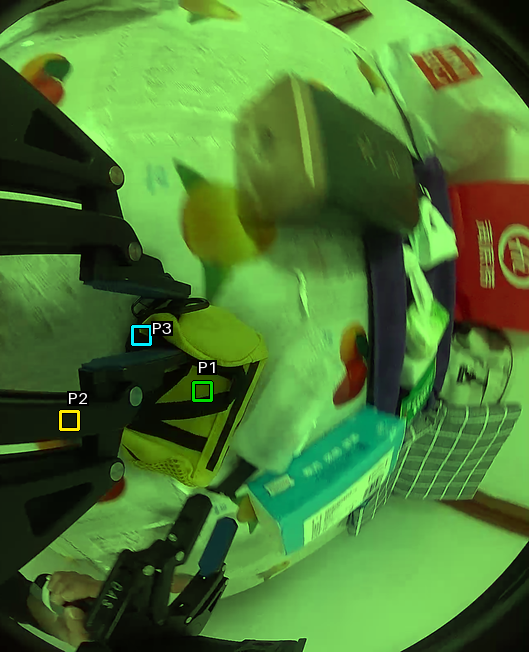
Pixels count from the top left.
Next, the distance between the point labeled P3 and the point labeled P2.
roughly 72 mm
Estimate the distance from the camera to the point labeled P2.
roughly 48 mm
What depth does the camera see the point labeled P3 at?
roughly 117 mm
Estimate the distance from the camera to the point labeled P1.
roughly 129 mm
